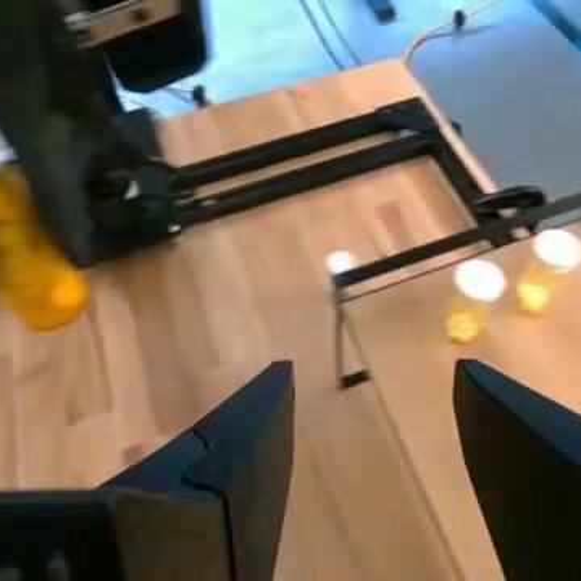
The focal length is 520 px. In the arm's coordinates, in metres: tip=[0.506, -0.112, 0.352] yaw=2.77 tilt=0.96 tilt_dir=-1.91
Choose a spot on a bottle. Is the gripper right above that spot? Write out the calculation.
Bottle: at (557, 244)
Where the gripper would land: (367, 573)
Error right in the picture ≈ 0.113 m
Error up in the picture ≈ 0.146 m
Picture right, in the arm's axes = (cos(yaw), sin(yaw)) = (cos(2.77), sin(2.77)) = (-0.932, 0.363)
Picture up, in the arm's axes = (-sin(yaw), cos(yaw)) = (-0.363, -0.932)
Move = error right · picture right + error up · picture up = 0.113 · (-0.932, 0.363) + 0.146 · (-0.363, -0.932) = (-0.158, -0.095) m
New position = tip + move = (0.506, -0.112) + (-0.158, -0.095) = (0.348, -0.207) m
Distance to move = √((-0.158)² + (-0.095)²) = 0.184 m
Lined up (within 0.02 m)? 0.184 ≥ 0.02, so no
